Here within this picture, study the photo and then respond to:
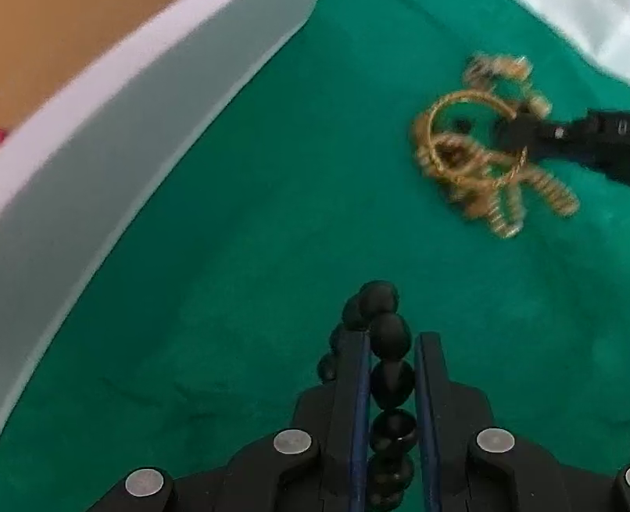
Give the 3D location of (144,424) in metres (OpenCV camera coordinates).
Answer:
(-0.068, 0.066, 0.175)

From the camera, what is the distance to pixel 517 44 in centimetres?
47.3

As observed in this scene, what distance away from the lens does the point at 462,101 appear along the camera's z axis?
36.4cm

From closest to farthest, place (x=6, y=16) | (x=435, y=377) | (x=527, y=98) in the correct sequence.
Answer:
1. (x=435, y=377)
2. (x=6, y=16)
3. (x=527, y=98)

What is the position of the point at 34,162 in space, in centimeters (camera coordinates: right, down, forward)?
(-7.1, -2.2, 10.6)

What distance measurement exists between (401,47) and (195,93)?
24.1cm

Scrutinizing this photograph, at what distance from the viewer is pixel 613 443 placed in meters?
0.245

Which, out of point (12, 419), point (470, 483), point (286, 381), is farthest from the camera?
point (286, 381)

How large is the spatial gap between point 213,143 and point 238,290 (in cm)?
8.8

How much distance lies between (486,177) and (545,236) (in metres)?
0.065

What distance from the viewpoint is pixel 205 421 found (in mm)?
185

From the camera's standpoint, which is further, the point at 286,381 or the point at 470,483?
the point at 286,381

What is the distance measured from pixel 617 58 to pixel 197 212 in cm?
62.7

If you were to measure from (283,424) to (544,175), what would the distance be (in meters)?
0.287

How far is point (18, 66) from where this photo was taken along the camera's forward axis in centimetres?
22.8

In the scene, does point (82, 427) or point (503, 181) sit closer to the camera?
point (82, 427)

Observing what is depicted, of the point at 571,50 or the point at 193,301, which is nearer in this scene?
the point at 193,301

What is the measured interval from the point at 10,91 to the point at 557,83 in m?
0.505

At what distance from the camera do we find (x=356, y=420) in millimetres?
88

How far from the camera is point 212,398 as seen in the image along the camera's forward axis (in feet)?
0.628

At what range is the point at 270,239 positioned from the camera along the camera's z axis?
0.241m

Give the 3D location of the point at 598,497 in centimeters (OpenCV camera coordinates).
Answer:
(4.3, 4.0, 6.1)

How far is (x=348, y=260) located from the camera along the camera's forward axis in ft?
0.824
